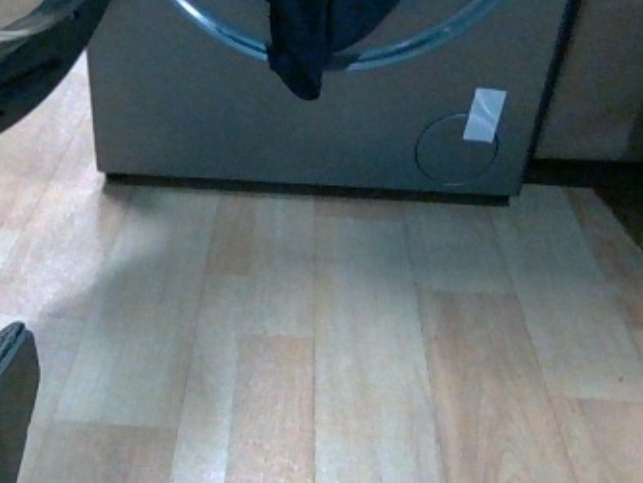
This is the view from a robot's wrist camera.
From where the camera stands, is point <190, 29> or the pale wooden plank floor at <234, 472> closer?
the pale wooden plank floor at <234, 472>

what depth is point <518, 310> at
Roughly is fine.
40 inches

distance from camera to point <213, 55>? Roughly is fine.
40 inches

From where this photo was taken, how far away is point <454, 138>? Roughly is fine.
44 inches

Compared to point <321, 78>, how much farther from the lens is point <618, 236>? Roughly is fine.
6 inches

